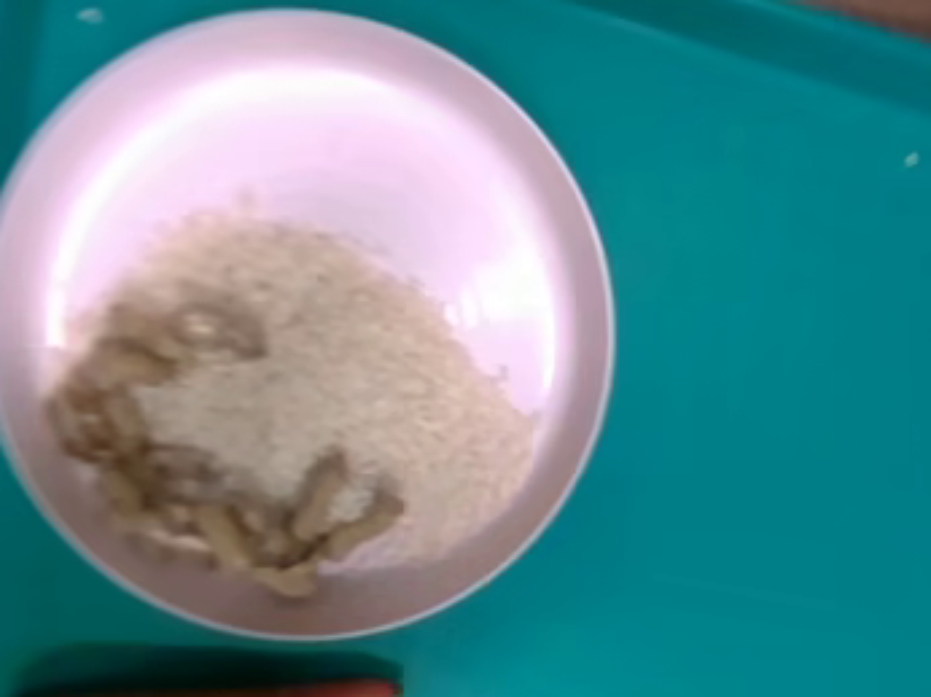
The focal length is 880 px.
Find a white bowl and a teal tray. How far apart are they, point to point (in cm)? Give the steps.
White bowl: at (302, 114), depth ~ 26.5 cm
Teal tray: at (924, 240), depth ~ 29.9 cm
Difference across the image ~ 20.8 cm
Depth difference = 29.9 - 26.5 = 3.4 cm
Total distance = sqrt(difference across the image**2 + depth difference**2) = sqrt(20.8**2 + 3.4**2) = 21.1 cm
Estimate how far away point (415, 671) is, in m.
0.299
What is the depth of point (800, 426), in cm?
30.3
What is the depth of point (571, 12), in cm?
27.6
